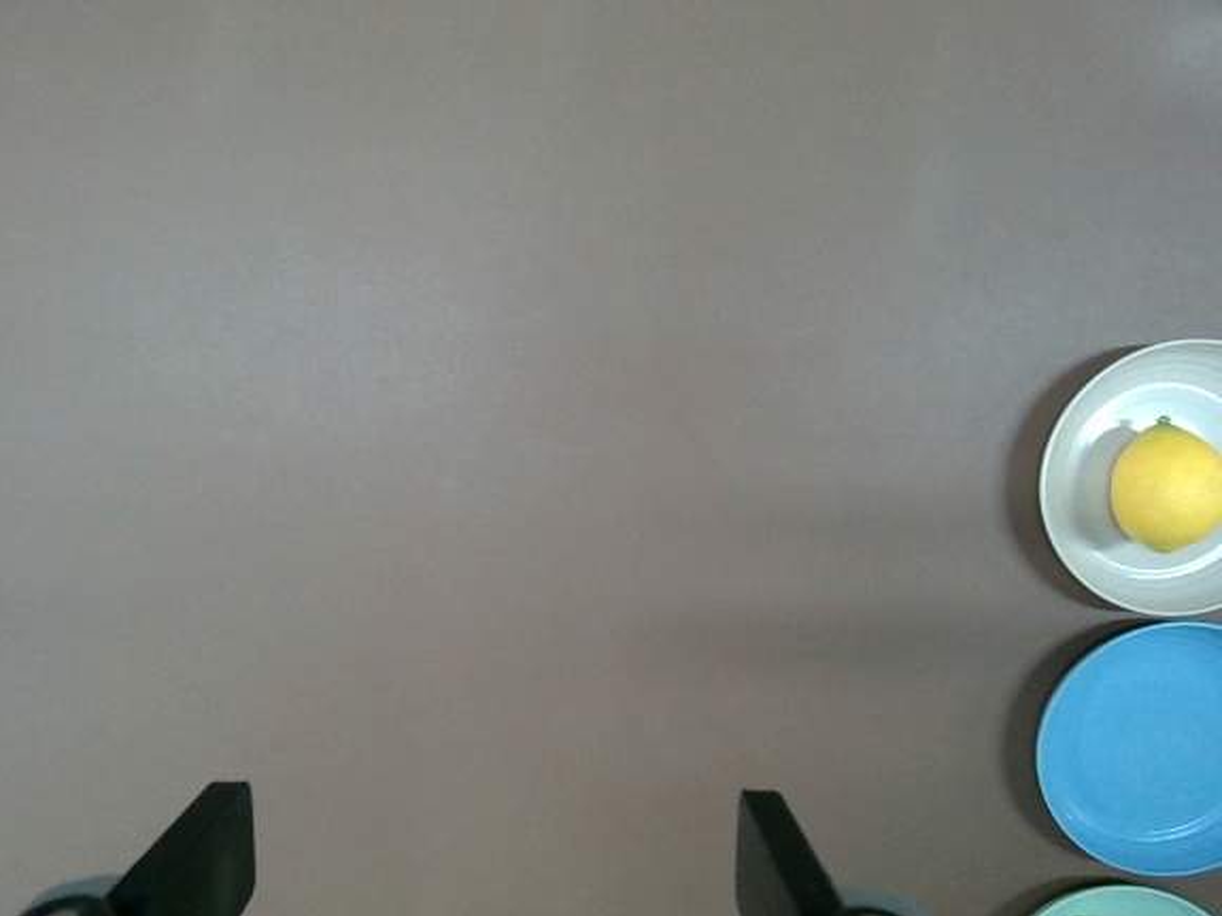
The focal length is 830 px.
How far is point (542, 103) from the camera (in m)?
0.589
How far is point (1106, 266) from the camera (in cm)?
58.6
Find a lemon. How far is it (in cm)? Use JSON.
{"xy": [1167, 472], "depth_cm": 54.6}
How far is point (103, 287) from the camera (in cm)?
61.7
